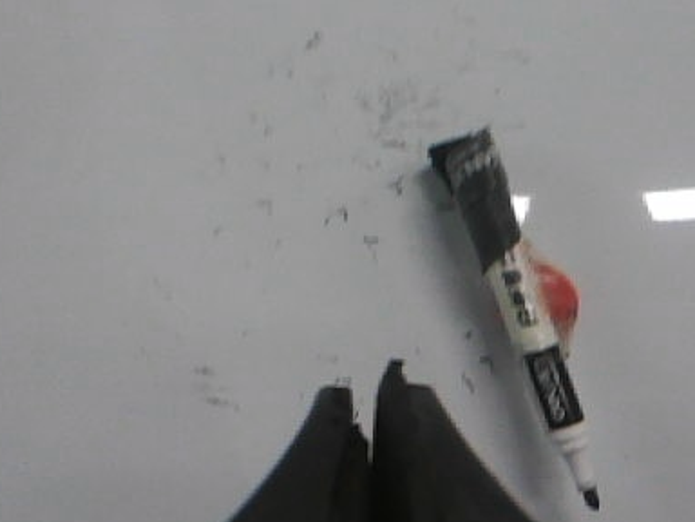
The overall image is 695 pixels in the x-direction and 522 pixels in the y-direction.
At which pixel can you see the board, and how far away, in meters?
[37, 124], 0.341 meters

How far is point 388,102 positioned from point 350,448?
232 mm

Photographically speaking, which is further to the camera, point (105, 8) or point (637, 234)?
point (105, 8)

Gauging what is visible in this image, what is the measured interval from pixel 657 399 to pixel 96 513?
0.207m

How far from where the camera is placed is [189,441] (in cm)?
32.8

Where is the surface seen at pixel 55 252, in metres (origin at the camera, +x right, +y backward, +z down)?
(-0.109, -0.337, -0.003)

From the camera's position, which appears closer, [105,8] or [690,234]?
[690,234]

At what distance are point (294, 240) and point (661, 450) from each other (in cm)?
15.2

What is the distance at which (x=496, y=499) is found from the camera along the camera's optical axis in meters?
0.091

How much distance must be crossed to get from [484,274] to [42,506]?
0.181 m

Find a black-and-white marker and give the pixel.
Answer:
[518,299]

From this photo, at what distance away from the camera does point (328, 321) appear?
0.326 meters

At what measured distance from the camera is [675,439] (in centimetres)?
31.5

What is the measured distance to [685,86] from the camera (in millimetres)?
319

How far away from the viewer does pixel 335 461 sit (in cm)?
10.2

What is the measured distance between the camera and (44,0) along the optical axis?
34.3 cm

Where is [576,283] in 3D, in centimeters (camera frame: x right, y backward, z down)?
(8.3, -31.9, 0.8)

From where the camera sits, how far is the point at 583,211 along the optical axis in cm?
31.9
